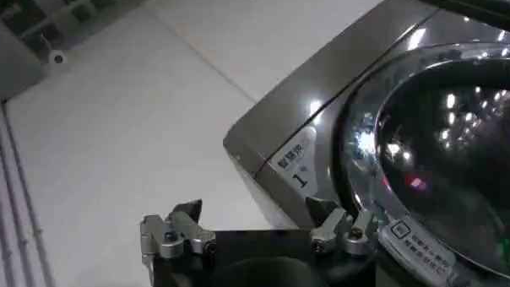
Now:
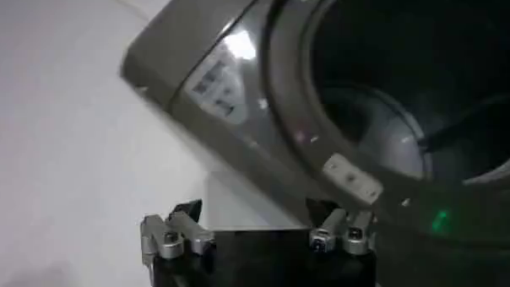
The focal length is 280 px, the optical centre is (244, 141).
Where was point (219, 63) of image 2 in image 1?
[299, 147]
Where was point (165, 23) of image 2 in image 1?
[262, 110]
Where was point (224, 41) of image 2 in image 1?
[304, 129]
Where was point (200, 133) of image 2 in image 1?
[278, 198]
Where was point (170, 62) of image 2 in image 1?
[262, 140]
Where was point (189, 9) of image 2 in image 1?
[281, 102]
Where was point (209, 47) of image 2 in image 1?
[294, 131]
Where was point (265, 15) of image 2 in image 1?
[339, 112]
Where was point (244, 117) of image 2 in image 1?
[315, 191]
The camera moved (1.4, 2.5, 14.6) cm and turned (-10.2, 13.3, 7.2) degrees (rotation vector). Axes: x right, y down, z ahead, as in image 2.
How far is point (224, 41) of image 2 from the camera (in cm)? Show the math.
In image 1: (304, 129)
Lens distortion: small
Without the rotation = (304, 129) rotated by (10.2, -13.3, -7.2) degrees = (234, 75)
Disparity in y = 75 - 41 = 34 px
Pixels from centre = 75 - 141 = -66 px
Depth = (focal length · move down - pixels from centre · move ahead) / disparity = (280 · 2.5 - (-66) · 14.6) / 34 = (700 - (-963.6)) / 34 = 1663.6 / 34 = 48.9 cm
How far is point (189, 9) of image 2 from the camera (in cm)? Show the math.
In image 1: (281, 102)
Lens distortion: small
Without the rotation = (281, 102) rotated by (10.2, -13.3, -7.2) degrees = (207, 49)
Disparity in y = 49 - 9 = 40 px
Pixels from centre = 49 - 141 = -92 px
Depth = (focal length · move down - pixels from centre · move ahead) / disparity = (280 · 2.5 - (-92) · 14.6) / 40 = (700 - (-1343.2)) / 40 = 2043.2 / 40 = 51.1 cm
